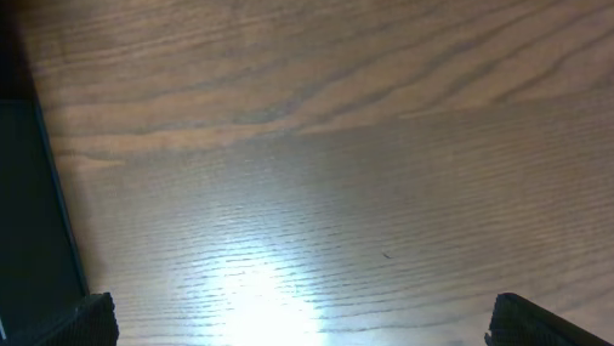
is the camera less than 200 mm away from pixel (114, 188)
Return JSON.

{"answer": false}

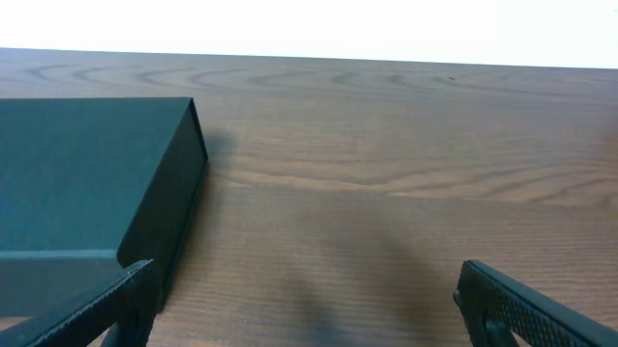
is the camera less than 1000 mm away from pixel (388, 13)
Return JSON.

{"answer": true}

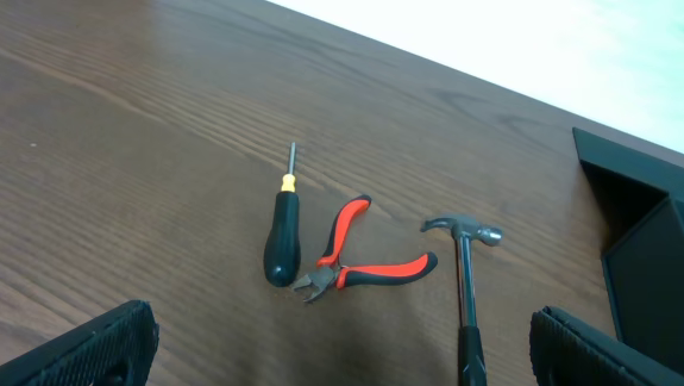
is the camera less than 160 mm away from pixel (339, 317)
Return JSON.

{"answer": false}

